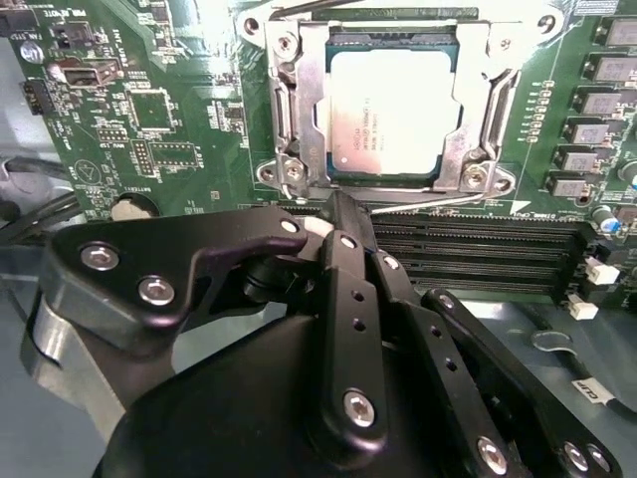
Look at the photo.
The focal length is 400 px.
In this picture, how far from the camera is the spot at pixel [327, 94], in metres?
0.138 metres
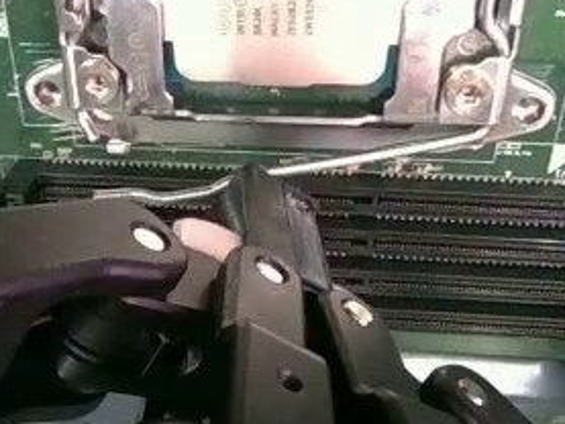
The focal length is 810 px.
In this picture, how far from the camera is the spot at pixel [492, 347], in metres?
0.192 metres
